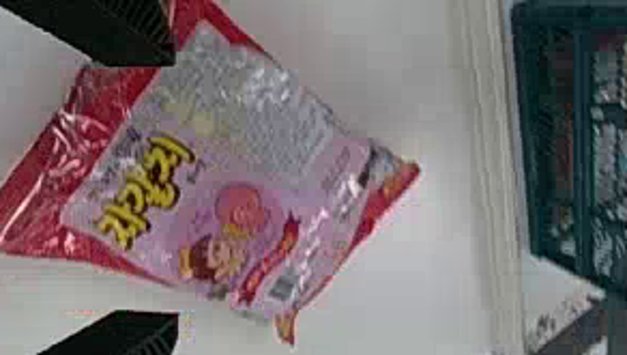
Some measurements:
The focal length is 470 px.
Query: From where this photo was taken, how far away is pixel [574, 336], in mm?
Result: Around 2186 millimeters.
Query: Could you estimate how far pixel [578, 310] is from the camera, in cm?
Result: Roughly 213 centimeters.
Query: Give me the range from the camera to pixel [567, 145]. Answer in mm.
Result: Roughly 445 millimeters from the viewpoint.
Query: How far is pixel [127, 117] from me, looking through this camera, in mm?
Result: Depth: 274 millimeters.
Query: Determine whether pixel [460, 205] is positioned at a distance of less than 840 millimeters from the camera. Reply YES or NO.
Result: YES.
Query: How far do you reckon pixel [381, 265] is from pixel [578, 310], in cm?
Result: Just about 215 centimeters.
